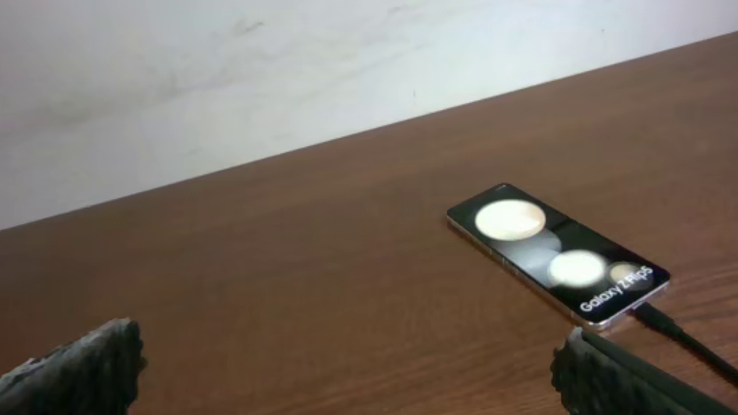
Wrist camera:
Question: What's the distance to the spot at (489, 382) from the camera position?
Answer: Depth: 0.273 meters.

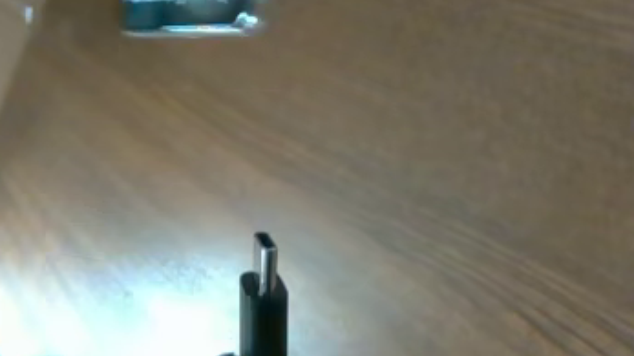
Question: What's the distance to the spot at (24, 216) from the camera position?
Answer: Depth: 0.718 meters.

